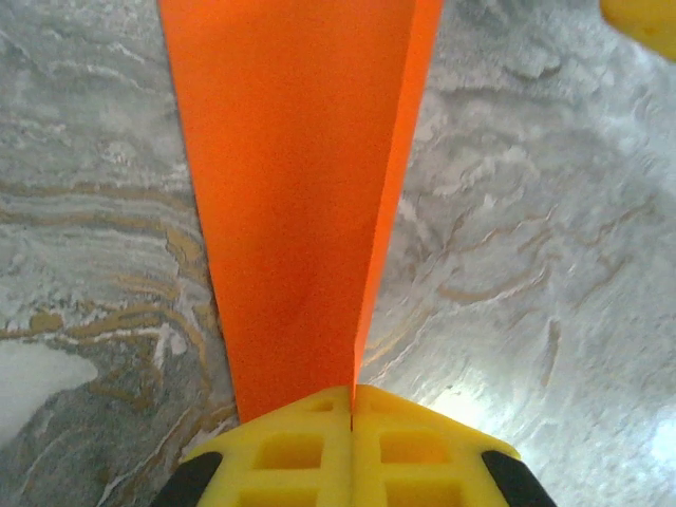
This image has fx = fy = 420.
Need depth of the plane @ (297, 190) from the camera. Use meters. about 0.114 metres
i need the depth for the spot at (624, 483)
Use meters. about 0.142 metres
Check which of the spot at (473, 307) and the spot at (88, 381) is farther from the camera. the spot at (473, 307)
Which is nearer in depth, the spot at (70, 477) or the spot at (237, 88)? the spot at (70, 477)
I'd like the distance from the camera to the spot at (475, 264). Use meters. about 0.138 metres
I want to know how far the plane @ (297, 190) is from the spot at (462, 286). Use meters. about 0.061 metres
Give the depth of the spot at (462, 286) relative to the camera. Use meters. about 0.133 metres
